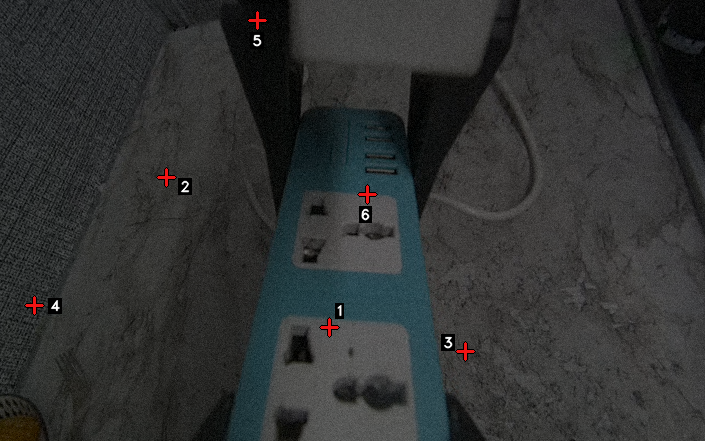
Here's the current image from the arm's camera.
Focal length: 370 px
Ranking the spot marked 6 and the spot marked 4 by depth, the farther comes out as the spot marked 4.
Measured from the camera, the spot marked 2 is 50.5 centimeters away.
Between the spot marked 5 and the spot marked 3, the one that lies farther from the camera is the spot marked 3.
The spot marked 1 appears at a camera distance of 9.1 centimeters.
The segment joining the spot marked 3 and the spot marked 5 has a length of 29.2 centimeters.
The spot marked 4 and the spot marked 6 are 56.8 centimeters apart.
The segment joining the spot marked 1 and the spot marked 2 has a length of 49.5 centimeters.
